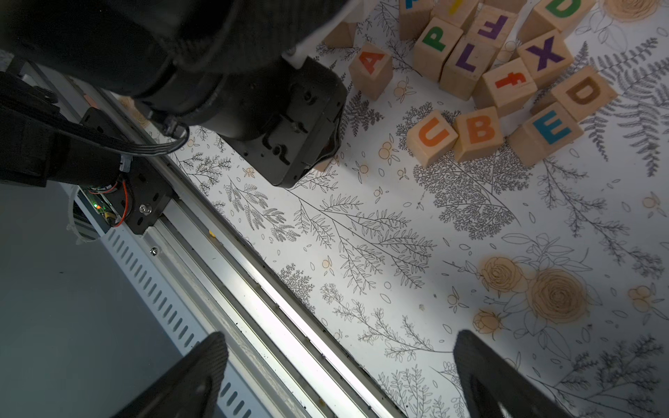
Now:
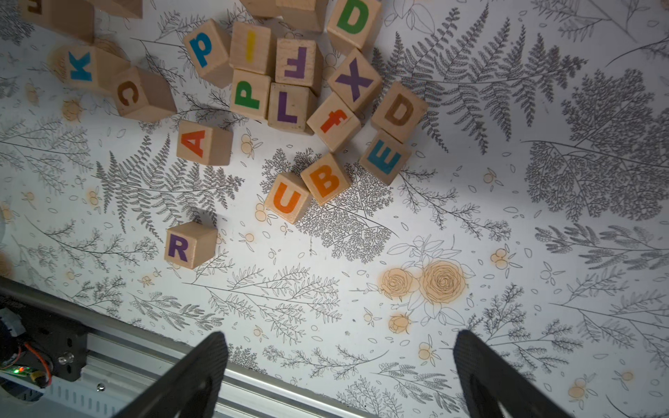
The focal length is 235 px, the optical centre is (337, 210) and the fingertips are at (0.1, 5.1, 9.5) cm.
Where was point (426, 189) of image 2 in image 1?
[570, 189]
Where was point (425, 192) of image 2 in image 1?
[568, 191]
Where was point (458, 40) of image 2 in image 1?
[649, 65]
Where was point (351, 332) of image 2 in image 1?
[426, 308]
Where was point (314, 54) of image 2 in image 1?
[511, 25]
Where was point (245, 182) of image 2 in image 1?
[384, 120]
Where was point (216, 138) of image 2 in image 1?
[387, 66]
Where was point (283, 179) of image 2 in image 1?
[437, 115]
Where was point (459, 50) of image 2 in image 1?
[648, 73]
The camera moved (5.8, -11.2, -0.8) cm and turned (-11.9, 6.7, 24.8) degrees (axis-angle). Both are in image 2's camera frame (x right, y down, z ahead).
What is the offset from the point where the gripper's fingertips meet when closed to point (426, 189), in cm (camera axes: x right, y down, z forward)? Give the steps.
Match in image 1: (570, 189)
Lens distortion: small
With the camera's turn undone = (570, 189) rotated by (11.9, -6.7, -24.8) degrees = (499, 54)
Shift in y = 54 − 189 = -135 px
Pixels from centre = 54 − 210 = -156 px
Depth = (focal length × move down − pixels from centre × move ahead) ÷ shift = (235 × (-11.2) − (-156) × (-0.8)) ÷ (-135) = (-2632 − 124.8) ÷ (-135) = -2756.8 ÷ (-135) = 20.4 cm
Right of the camera = (x − centre x) × depth ÷ focal length = (426 − 337) × 20.4 ÷ 235 = 7.7 cm
Down from the camera = (y − centre y) × depth ÷ focal length = (189 − 210) × 20.4 ÷ 235 = -1.8 cm
From the fingertips = (right, down, depth) − fingertips = (7.7, -1.8, 20.4) − (0.1, 5.1, 9.5) = (7.6, -6.9, 10.9) cm
Is that point where the fingertips would close? no
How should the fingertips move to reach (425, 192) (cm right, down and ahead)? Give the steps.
Match in image 1: (568, 191)
Lens distortion: small
With the camera's turn undone = (568, 191) rotated by (11.9, -6.7, -24.8) degrees = (497, 57)
Shift in y = 57 − 192 = -135 px
Pixels from centre = 57 − 210 = -153 px
Depth = (focal length × move down − pixels from centre × move ahead) ÷ shift = (235 × (-11.2) − (-153) × (-0.8)) ÷ (-135) = (-2632 − 122.4) ÷ (-135) = -2754.4 ÷ (-135) = 20.4 cm
Right of the camera = (x − centre x) × depth ÷ focal length = (425 − 337) × 20.4 ÷ 235 = 7.6 cm
Down from the camera = (y − centre y) × depth ÷ focal length = (192 − 210) × 20.4 ÷ 235 = -1.6 cm
From the fingertips = (right, down, depth) − fingertips = (7.6, -1.6, 20.4) − (0.1, 5.1, 9.5) = (7.5, -6.7, 10.9) cm
Is that point where the fingertips would close? no
